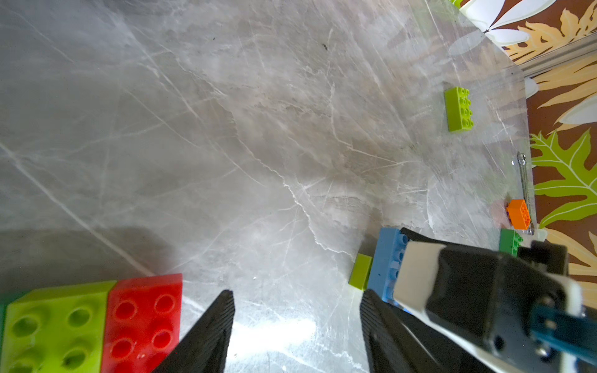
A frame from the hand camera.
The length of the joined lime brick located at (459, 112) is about 2.7 inches.
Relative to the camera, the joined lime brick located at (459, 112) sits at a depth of 13.0 inches.
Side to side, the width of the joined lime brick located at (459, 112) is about 1.4 inches.
